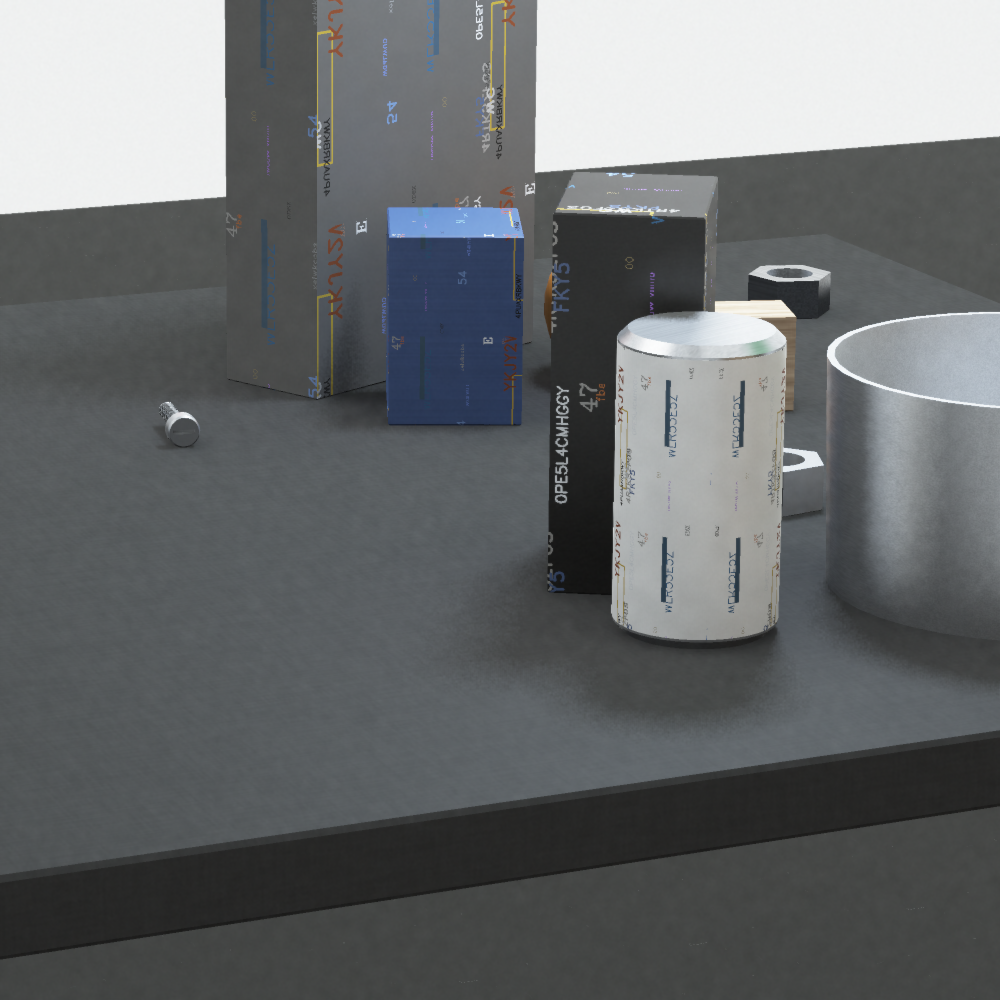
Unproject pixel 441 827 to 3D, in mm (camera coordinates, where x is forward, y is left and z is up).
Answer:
(1449, 20, -114)

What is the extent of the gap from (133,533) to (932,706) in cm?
38.8

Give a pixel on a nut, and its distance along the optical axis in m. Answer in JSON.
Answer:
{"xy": [792, 288], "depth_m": 2.176}

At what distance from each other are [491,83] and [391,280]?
0.166 metres

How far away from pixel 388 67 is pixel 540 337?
0.198 m

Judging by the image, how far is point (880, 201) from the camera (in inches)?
262.71

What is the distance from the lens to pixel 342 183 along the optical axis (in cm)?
198.9

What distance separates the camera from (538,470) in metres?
1.885

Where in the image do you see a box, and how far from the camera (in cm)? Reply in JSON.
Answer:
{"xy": [454, 316], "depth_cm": 194.6}

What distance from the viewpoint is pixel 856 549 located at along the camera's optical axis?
1.680 m

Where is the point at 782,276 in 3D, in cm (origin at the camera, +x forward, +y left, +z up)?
(220.6, -14.9, 11.8)

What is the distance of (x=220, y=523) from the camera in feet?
5.891

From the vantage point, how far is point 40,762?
4.901 feet

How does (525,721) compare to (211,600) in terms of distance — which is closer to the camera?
(525,721)

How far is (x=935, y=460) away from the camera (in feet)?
5.372

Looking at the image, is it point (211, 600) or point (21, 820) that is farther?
point (211, 600)

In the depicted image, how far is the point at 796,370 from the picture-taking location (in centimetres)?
207.3
